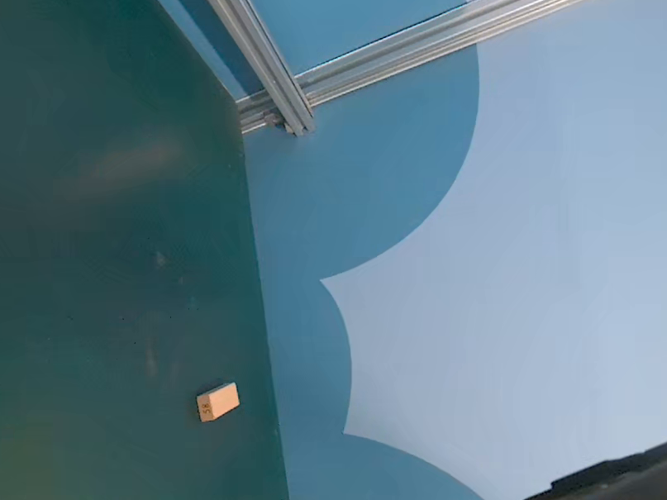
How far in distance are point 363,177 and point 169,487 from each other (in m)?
0.526

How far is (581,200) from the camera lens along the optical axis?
31.12 inches

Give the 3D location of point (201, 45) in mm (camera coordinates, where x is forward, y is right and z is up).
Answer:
(743, -173, 232)

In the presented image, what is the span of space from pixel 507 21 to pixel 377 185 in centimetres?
22.6

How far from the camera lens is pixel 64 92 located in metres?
0.422

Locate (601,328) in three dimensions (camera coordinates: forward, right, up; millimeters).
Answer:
(760, 310, -98)

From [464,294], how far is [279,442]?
0.997 ft

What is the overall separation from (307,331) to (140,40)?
1.372ft

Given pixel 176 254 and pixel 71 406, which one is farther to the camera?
pixel 176 254

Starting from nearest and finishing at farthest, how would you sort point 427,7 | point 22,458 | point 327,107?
point 22,458 → point 427,7 → point 327,107

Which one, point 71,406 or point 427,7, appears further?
point 427,7

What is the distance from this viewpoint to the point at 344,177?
0.853m

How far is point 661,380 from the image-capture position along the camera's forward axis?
73.9 centimetres

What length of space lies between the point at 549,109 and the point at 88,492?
2.310ft

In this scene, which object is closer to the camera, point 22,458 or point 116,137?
point 22,458

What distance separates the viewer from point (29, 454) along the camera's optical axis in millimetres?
286

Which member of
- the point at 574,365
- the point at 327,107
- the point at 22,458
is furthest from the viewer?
the point at 327,107

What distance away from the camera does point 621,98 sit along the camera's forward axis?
80.4cm

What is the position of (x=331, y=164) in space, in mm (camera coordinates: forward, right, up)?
(859, -13, 105)

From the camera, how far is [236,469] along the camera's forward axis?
1.896ft

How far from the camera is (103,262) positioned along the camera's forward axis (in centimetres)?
41.7

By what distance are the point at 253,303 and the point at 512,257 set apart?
33.2 centimetres

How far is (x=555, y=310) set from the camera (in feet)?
2.534
